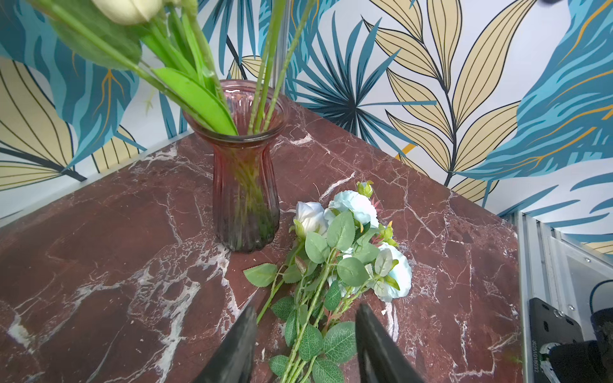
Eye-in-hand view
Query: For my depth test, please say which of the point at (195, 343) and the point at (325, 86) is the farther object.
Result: the point at (325, 86)
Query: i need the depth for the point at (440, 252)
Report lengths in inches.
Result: 16.1 inches
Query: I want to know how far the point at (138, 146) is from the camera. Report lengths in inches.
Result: 17.8 inches
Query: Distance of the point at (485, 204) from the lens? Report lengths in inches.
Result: 21.8 inches
